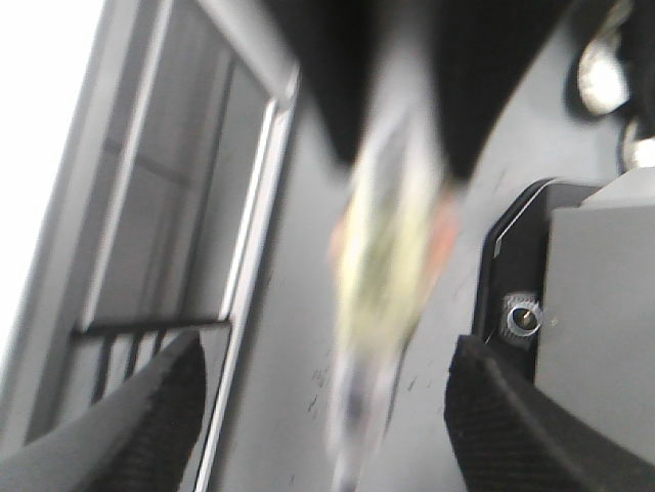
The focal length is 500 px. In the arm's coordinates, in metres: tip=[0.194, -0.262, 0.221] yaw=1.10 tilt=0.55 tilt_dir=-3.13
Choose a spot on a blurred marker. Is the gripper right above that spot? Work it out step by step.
Blurred marker: pixel (383, 256)
Going straight down, the gripper lands at: (326, 369)
Offset right in the image: about 0.017 m
Offset up in the image: about 0.024 m
Image right, in the arm's axes = (cos(yaw), sin(yaw)) = (cos(1.10), sin(1.10)) = (0.454, 0.891)
Image up, in the arm's axes = (-sin(yaw), cos(yaw)) = (-0.891, 0.454)
Move = offset right * image right + offset up * image up = 0.017 * (0.454, 0.891) + 0.024 * (-0.891, 0.454) = (-0.014, 0.026) m
New position = tip + move = (0.194, -0.262) + (-0.014, 0.026) = (0.180, -0.236) m
Length of the move = sqrt((-0.014)^2 + 0.026^2) = 0.030 m
Lined up (within 0.02 m)? 0.030 >= 0.02, so no
